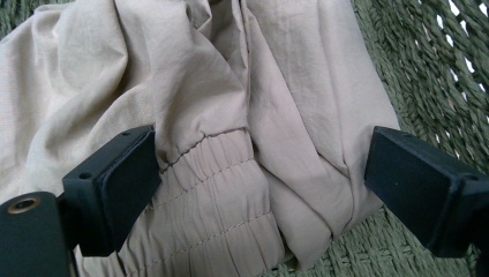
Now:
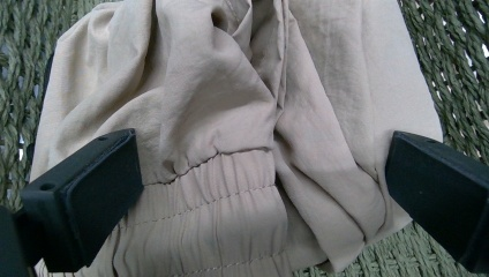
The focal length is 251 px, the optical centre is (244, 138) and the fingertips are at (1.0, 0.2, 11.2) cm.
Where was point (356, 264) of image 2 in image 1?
[326, 260]
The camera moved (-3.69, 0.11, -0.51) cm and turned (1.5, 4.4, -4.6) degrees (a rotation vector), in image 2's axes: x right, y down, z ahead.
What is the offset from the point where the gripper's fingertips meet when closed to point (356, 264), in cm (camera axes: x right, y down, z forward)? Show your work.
Same point in image 1: (326, 260)
Lens distortion: small
With the camera's turn undone = (326, 260) rotated by (-1.5, -4.4, 4.6) degrees = (296, 271)
Disparity in x = 296 - 356 = -60 px
Pixels from centre = 296 - 244 = 52 px
Depth = (focal length × move right - pixels from centre × move ahead) / disparity = (251 × (-3.69) - 52 × (-0.51)) / (-60) = (-926.19 - (-26.52)) / (-60) = -899.67 / (-60) = 15.0 cm
Right of the camera = (x - centre x) × depth / focal length = (356 - 244) × 15.0 / 251 = 6.7 cm
Down from the camera = (y - centre y) × depth / focal length = (264 - 138) × 15.0 / 251 = 7.5 cm
Offset = (right, down, depth) - fingertips = (6.7, 7.5, 15.0) - (1.0, 0.2, 11.2) = (5.7, 7.3, 3.8) cm
Between the fingers? no
